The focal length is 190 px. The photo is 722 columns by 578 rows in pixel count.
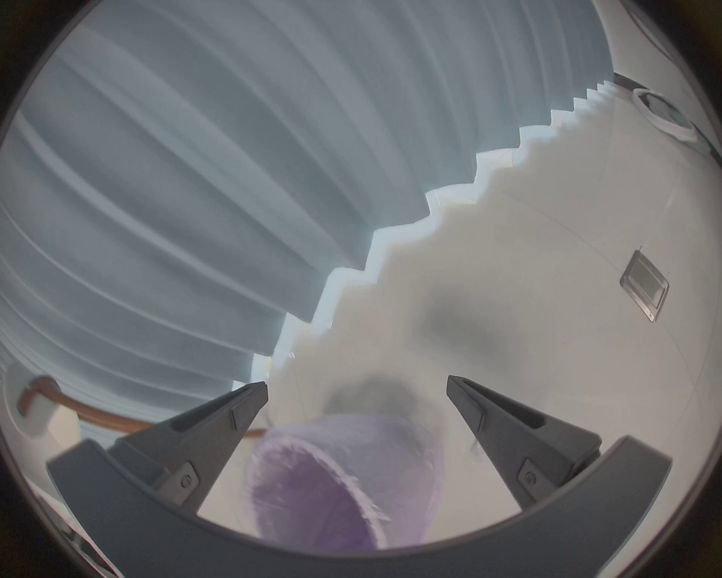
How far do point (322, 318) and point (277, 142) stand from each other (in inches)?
17.57

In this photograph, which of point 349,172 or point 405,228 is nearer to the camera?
point 349,172

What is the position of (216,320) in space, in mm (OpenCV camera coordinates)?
(-377, 80, 432)

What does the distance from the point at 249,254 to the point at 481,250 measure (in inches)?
19.87

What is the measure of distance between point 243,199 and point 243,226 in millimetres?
57

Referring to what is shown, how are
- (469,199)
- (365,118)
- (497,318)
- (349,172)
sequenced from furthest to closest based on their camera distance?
(469,199) > (349,172) > (497,318) > (365,118)

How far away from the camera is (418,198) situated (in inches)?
16.05

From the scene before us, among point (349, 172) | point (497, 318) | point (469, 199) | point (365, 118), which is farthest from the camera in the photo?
point (469, 199)

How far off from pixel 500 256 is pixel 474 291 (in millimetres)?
95

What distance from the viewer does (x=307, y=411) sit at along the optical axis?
455 mm

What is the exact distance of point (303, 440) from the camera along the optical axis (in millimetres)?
165

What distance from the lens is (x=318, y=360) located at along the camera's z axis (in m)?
0.504

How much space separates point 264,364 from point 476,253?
2.397ft

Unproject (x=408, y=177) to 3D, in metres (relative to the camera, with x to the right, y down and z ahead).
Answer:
(0.100, -0.230, 0.359)

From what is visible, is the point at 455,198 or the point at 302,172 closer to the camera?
the point at 302,172

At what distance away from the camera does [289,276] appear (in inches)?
18.54

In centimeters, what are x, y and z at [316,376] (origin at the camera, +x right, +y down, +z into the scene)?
(-11.8, 23.2, 48.6)

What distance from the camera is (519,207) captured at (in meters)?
0.346

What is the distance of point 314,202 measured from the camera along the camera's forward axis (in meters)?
0.344

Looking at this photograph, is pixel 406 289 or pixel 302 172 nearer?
pixel 302 172

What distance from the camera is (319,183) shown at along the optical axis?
0.349 m

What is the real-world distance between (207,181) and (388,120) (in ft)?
1.175

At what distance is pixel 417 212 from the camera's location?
0.443m
